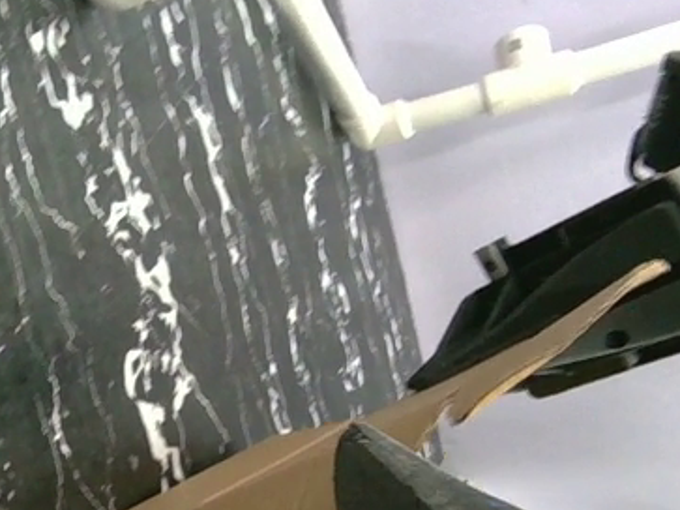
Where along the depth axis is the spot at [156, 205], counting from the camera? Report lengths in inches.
about 14.6 in
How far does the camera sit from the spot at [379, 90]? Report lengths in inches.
about 34.0 in
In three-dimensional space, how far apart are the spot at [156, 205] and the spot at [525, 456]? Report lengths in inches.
about 23.8 in
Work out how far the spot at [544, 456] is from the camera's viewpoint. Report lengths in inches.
about 33.8 in
